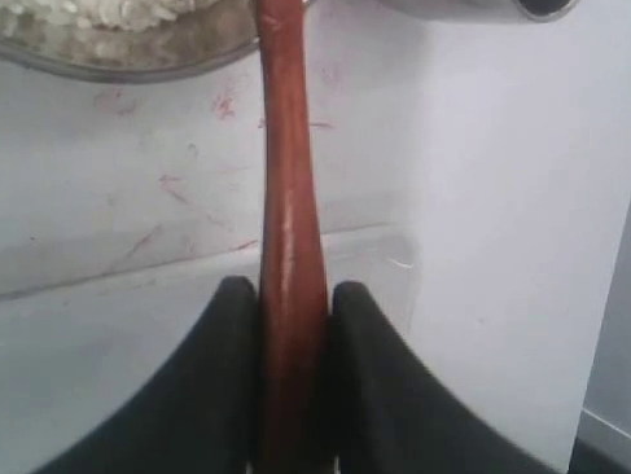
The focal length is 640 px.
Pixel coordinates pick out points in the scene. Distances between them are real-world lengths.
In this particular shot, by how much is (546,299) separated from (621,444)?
713mm

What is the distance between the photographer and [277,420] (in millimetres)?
79

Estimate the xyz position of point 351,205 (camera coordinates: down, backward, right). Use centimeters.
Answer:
(-1.5, -29.5, 1.7)

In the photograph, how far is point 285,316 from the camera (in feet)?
0.35

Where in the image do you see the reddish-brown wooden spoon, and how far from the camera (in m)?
(283, 146), 0.104 m

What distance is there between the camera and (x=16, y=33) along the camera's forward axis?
0.13 meters

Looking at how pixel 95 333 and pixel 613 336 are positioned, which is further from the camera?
pixel 613 336

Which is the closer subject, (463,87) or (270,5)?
(270,5)

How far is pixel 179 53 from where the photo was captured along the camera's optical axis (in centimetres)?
14.6

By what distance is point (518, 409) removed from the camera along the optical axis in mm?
480

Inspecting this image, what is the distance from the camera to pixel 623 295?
994 millimetres

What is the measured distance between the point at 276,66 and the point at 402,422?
0.06m

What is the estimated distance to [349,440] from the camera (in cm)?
7.5

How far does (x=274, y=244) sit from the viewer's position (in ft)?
0.34

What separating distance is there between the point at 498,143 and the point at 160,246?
221 millimetres

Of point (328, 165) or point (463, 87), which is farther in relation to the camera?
point (463, 87)

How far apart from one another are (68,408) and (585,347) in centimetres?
44.1

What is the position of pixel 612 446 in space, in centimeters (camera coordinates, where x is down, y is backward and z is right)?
(32.7, -106.3, 46.7)
